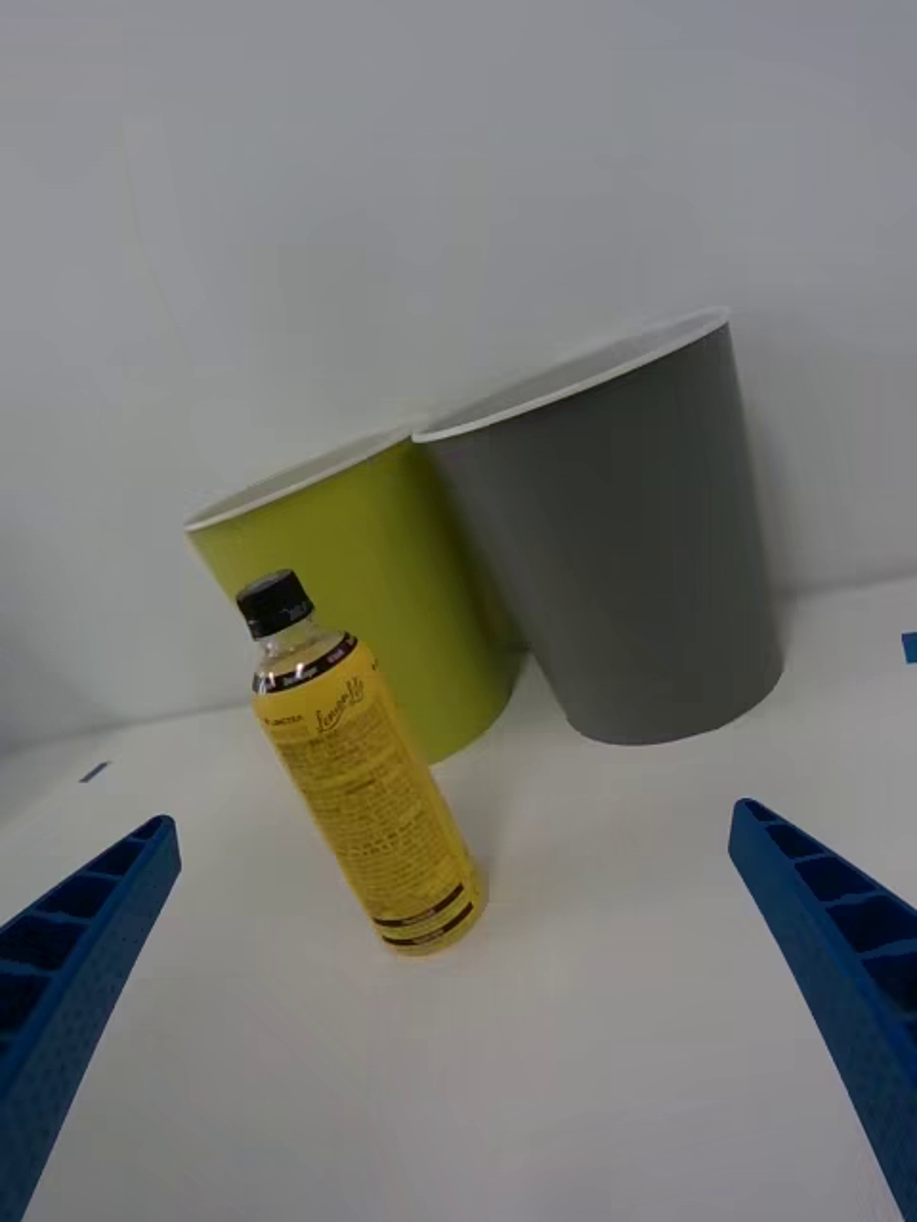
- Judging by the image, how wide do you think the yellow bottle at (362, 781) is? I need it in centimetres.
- Probably around 5.8 centimetres.
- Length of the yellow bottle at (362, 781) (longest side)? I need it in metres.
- It measures roughly 0.209 metres.
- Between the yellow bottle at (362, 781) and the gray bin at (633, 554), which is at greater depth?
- The gray bin is farther.
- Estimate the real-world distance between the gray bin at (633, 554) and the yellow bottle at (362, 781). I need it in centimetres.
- Around 19.4 centimetres, point to point.
